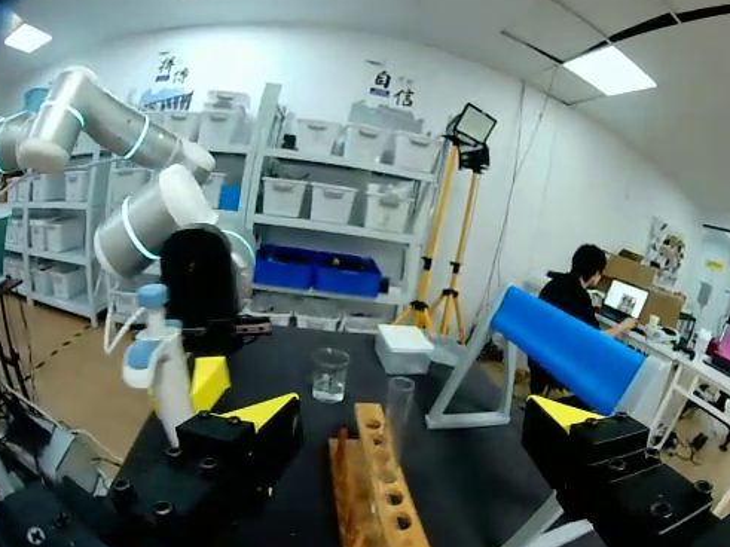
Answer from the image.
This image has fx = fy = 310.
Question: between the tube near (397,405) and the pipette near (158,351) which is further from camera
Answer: tube

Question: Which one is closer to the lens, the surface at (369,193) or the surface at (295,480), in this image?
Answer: surface at (295,480)

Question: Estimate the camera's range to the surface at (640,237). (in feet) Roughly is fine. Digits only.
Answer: 9

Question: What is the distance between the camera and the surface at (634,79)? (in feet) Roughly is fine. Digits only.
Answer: 5

